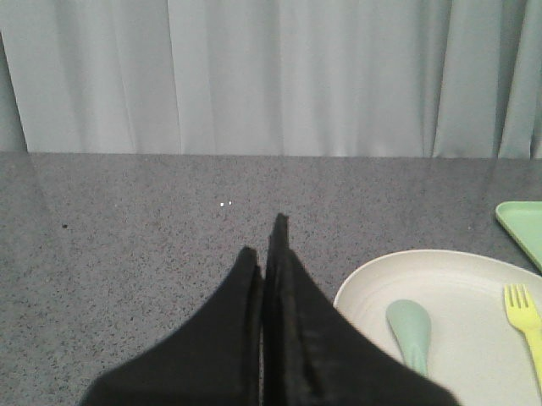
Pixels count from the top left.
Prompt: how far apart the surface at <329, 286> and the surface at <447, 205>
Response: 9.8 in

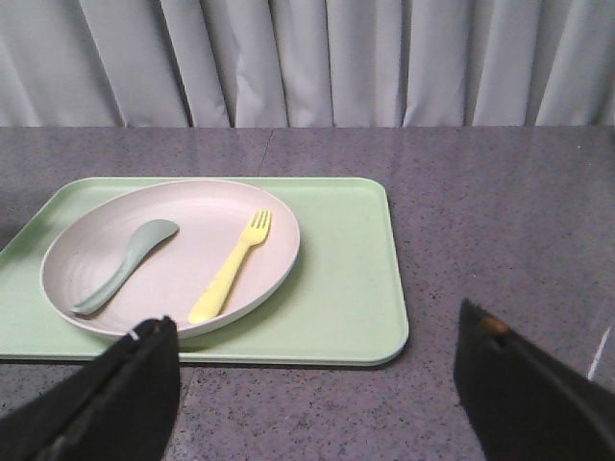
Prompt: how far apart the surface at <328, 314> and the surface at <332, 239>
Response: 4.1 in

